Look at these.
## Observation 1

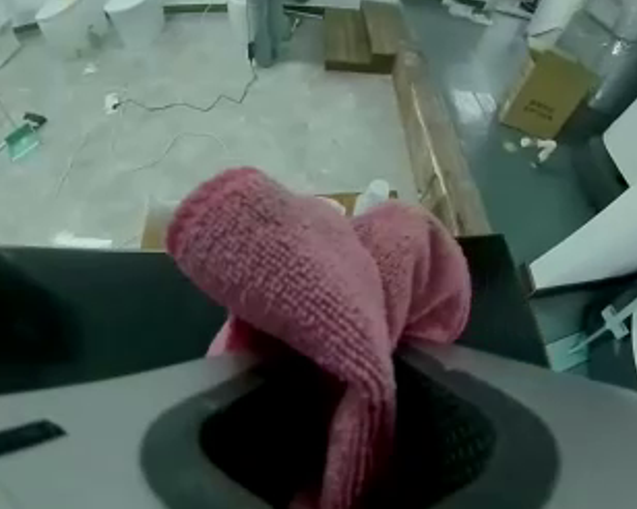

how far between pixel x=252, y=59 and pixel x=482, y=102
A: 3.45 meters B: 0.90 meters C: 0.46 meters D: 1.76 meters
D: 1.76 meters
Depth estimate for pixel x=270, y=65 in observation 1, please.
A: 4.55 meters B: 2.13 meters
B: 2.13 meters
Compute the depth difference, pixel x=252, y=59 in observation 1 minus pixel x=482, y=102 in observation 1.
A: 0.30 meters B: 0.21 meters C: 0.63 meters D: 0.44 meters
D: 0.44 meters
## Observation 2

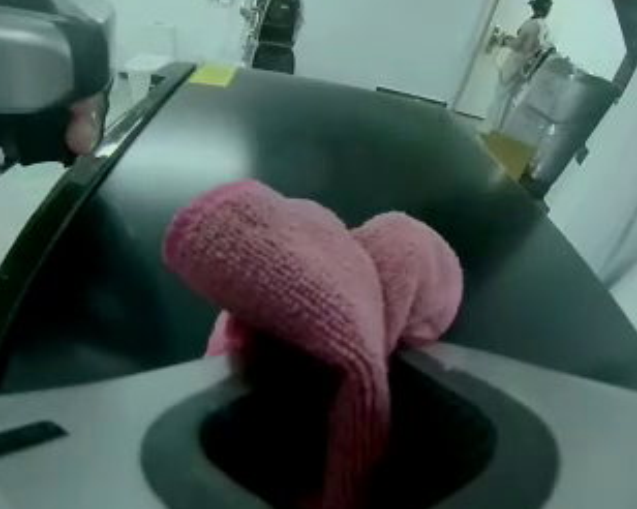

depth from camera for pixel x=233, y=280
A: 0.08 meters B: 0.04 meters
A: 0.08 meters
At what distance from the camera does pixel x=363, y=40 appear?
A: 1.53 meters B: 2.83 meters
B: 2.83 meters
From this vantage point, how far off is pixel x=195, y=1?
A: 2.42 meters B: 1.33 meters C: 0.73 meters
A: 2.42 meters
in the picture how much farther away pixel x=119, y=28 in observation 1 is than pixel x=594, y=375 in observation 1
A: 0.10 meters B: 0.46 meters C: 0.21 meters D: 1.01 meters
D: 1.01 meters
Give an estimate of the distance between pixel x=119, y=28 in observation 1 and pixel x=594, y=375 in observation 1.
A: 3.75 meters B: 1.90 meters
A: 3.75 meters
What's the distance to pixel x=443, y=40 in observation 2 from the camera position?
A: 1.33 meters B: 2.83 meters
B: 2.83 meters
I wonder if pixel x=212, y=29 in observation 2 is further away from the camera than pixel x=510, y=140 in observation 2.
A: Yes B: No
A: Yes
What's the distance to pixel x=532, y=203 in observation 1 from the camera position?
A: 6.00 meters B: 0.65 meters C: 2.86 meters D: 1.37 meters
D: 1.37 meters
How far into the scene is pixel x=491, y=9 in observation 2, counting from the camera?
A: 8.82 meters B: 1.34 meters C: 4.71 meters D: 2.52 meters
D: 2.52 meters
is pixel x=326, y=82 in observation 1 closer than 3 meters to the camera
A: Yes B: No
A: Yes
